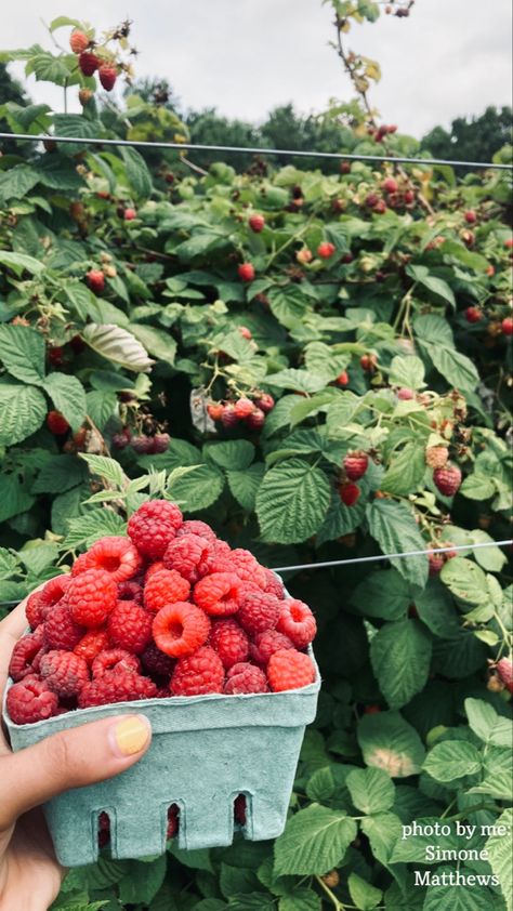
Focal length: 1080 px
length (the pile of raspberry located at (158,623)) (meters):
0.116
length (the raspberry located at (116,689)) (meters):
0.029
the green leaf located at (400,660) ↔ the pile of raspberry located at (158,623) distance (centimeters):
31.1
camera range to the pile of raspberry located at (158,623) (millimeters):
422
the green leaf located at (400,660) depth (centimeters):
69.5
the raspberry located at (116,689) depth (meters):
0.412
